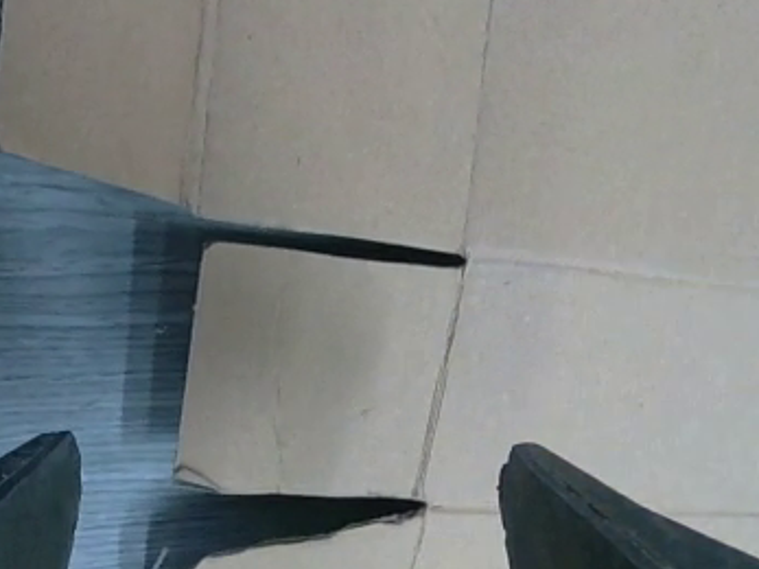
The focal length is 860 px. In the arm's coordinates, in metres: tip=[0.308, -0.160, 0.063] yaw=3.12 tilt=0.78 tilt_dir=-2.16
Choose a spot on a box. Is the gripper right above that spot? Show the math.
Box: pixel (655, 77)
Going straight down, the gripper lands at: (204, 393)
Offset right in the picture ≈ 0.109 m
Offset up in the picture ≈ 0.066 m
Picture right, in the arm's axes = (cos(yaw), sin(yaw)) = (cos(3.12), sin(3.12)) = (-1.000, 0.022)
Picture up, in the arm's axes = (-sin(yaw), cos(yaw)) = (-0.022, -1.000)
Move = offset right × picture right + offset up × picture up = 0.109 × (-1.000, 0.022) + 0.066 × (-0.022, -1.000) = (-0.110, -0.064) m
Goal = tip + move = (0.308, -0.160) + (-0.110, -0.064) = (0.198, -0.224) m
Length of the move = √((-0.110)² + (-0.064)²) = 0.127 m
Lined up (within 0.02 m)? 0.127 ≥ 0.02, so no
